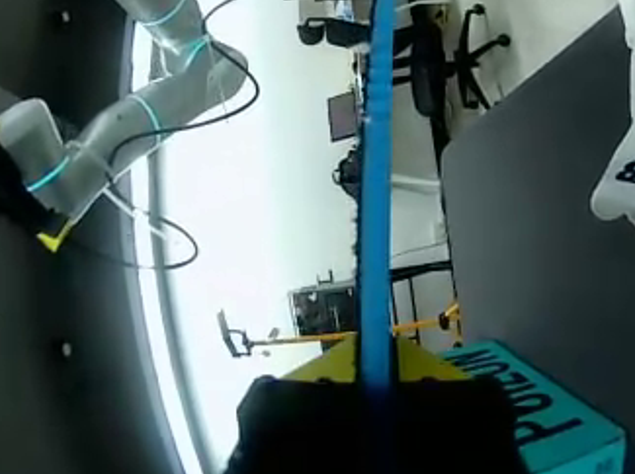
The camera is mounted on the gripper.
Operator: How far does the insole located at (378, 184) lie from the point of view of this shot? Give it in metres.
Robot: 0.10
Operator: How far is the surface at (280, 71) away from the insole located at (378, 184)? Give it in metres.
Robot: 3.39
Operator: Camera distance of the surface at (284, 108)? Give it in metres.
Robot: 3.21
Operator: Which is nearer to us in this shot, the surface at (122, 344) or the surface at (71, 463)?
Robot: surface at (71, 463)
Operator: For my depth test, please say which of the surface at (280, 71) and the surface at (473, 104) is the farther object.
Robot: surface at (280, 71)
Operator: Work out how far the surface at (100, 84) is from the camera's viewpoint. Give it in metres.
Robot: 3.12
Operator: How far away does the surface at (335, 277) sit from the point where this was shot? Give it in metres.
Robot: 3.25
